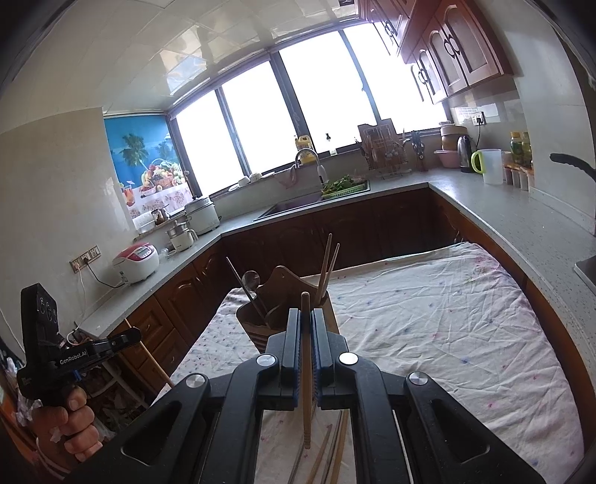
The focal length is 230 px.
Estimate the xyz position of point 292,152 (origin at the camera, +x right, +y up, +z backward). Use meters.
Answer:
(-0.095, 0.929, -1.932)

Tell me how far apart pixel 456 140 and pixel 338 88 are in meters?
1.069

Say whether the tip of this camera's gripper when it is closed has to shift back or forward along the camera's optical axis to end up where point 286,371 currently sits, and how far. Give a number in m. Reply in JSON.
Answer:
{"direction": "back", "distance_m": 0.055}

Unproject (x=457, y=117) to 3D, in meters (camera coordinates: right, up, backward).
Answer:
(1.256, 1.126, -1.291)

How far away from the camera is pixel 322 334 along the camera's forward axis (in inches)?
3.80

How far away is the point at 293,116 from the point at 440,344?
201.4 cm

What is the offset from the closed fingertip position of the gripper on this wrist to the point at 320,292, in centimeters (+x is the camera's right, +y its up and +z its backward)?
(2.2, -1.4, -18.5)

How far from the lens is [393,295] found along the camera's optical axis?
0.474m

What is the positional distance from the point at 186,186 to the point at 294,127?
1298 mm

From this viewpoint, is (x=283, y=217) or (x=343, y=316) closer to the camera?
(x=343, y=316)

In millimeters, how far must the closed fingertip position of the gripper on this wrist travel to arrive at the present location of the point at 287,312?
231

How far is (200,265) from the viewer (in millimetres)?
1369

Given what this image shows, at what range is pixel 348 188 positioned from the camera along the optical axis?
1376 mm

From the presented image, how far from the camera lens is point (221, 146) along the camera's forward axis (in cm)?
204.8

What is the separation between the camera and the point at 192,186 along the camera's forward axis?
225.0 centimetres

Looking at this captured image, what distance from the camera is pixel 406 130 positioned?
154.9 centimetres

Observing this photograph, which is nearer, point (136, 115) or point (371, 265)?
point (371, 265)

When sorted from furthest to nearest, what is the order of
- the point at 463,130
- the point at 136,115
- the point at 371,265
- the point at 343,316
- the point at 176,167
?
the point at 176,167 > the point at 136,115 > the point at 463,130 > the point at 371,265 > the point at 343,316

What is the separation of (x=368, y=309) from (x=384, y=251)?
0.954m

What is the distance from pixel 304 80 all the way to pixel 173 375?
2187 millimetres

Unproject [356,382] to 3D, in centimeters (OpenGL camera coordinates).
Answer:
(1.8, -4.2, -6.6)

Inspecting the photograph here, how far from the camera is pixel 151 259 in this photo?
46.83 inches

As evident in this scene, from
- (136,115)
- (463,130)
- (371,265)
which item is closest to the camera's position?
(371,265)

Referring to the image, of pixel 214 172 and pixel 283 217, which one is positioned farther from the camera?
pixel 214 172

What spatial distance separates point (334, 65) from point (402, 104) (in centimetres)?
67.2

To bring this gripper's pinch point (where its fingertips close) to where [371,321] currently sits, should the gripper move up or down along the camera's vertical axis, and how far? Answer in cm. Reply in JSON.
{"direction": "down", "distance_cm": 9.5}

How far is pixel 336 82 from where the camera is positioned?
1.538 m
